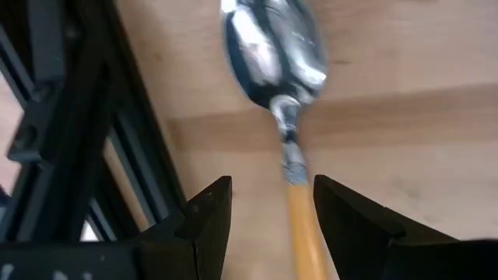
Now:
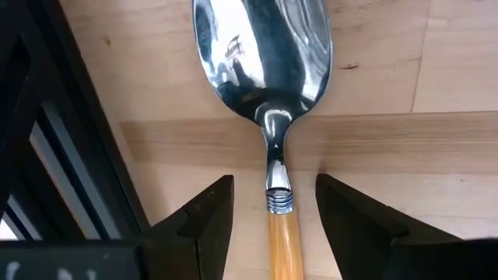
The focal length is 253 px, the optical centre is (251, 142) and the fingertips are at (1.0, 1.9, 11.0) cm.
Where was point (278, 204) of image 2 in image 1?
[295, 177]
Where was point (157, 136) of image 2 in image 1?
[194, 128]
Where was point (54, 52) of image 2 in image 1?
[124, 69]
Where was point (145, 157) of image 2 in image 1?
[184, 147]
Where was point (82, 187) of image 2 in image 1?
[142, 177]
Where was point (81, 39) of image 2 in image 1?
[141, 59]
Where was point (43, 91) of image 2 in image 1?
[117, 97]
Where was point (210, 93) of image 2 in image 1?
[236, 90]
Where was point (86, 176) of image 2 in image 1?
[146, 166]
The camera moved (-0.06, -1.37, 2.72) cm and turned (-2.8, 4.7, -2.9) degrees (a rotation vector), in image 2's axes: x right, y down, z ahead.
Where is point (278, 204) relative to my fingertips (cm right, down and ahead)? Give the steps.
In image 1: (295, 177)
Lens distortion: small
Without the rotation = (295, 177) rotated by (2.8, -4.7, 2.9) degrees = (272, 166)
Disparity in y = 166 - 204 = -38 px
Pixels from centre = 166 - 142 = 24 px
Depth = (focal length · move down - pixels from centre · move ahead) / disparity = (253 · (-1.37) - 24 · 2.72) / (-38) = (-346.61 - 65.28) / (-38) = -411.89 / (-38) = 10.8 cm
Right of the camera = (x - centre x) · depth / focal length = (278 - 251) · 10.8 / 253 = 1.2 cm
Down from the camera = (y - centre y) · depth / focal length = (204 - 142) · 10.8 / 253 = 2.6 cm
From the fingertips = (right, down, depth) - fingertips = (1.2, 2.6, 10.8) - (1.0, 1.9, 11.0) = (0.2, 0.7, -0.2) cm
Between the fingers? yes
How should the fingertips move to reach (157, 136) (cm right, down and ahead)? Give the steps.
In image 1: (194, 128)
Lens distortion: small
Without the rotation = (194, 128) rotated by (2.8, -4.7, 2.9) degrees = (173, 112)
Disparity in y = 112 - 136 = -24 px
Pixels from centre = 112 - 142 = -30 px
Depth = (focal length · move down - pixels from centre · move ahead) / disparity = (253 · (-1.37) - (-30) · 2.72) / (-24) = (-346.61 - (-81.6)) / (-24) = -265.01 / (-24) = 11.0 cm
Right of the camera = (x - centre x) · depth / focal length = (157 - 251) · 11.0 / 253 = -4.1 cm
Down from the camera = (y - centre y) · depth / focal length = (136 - 142) · 11.0 / 253 = -0.3 cm
From the fingertips = (right, down, depth) - fingertips = (-4.1, -0.3, 11.0) - (1.0, 1.9, 11.0) = (-5.1, -2.2, 0.0) cm
Between the fingers? no
